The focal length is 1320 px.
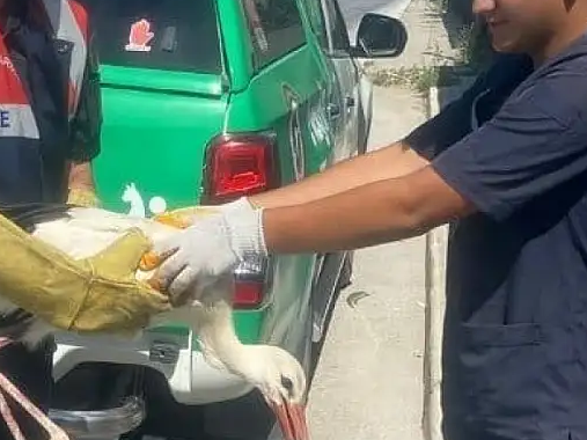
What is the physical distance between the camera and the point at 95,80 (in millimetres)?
3034

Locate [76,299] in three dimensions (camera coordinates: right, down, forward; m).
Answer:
(-0.38, 0.14, 2.28)

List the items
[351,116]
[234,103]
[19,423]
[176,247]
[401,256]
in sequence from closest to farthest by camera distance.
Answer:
1. [176,247]
2. [19,423]
3. [234,103]
4. [351,116]
5. [401,256]

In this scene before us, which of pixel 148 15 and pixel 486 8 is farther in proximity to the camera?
pixel 148 15

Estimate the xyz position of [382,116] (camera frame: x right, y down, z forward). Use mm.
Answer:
(975, -1138, 14572)

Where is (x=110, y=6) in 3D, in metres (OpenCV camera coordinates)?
(-0.55, -0.64, 3.93)

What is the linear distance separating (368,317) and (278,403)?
4.51 metres

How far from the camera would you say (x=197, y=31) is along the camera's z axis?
3.83 metres

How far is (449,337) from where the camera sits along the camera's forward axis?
2.54m

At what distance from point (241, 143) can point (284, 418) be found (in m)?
1.10

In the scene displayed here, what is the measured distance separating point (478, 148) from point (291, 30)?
2.64m

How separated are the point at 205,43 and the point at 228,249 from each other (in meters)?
1.56

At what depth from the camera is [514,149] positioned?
225 cm

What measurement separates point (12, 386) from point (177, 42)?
161 centimetres

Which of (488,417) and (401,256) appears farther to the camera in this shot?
(401,256)

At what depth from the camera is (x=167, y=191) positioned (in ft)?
11.7

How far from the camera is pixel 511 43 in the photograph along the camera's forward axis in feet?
7.87

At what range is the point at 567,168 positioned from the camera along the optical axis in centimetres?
226

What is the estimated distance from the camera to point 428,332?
6641mm

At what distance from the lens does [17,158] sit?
2.60 metres

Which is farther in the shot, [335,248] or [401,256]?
[401,256]

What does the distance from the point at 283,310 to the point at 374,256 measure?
15.5 feet

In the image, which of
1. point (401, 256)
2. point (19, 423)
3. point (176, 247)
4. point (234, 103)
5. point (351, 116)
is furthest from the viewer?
point (401, 256)
